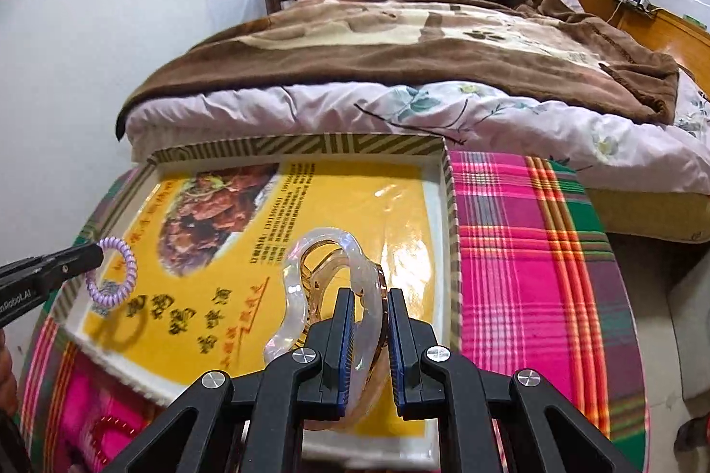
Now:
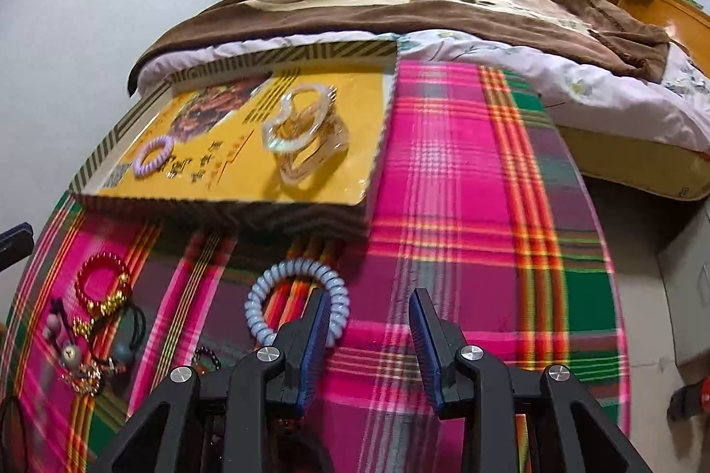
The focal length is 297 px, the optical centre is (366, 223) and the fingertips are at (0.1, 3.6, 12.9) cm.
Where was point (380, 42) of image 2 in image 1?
[419, 136]
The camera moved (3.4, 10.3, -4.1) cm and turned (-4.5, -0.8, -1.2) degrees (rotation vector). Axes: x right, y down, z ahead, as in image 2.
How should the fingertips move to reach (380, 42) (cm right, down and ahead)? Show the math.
Match in image 1: (419, 136)
Lens distortion: too large to triangulate
Depth by eye ≈ 27.0 cm
Right of the camera ≈ 1.4 cm
Down from the camera ≈ -19.0 cm
Offset = (right, down, depth) - fingertips = (1.4, -19.0, 27.0) - (0.1, 3.6, 12.9) = (1.3, -22.6, 14.1) cm
Between the fingers? no
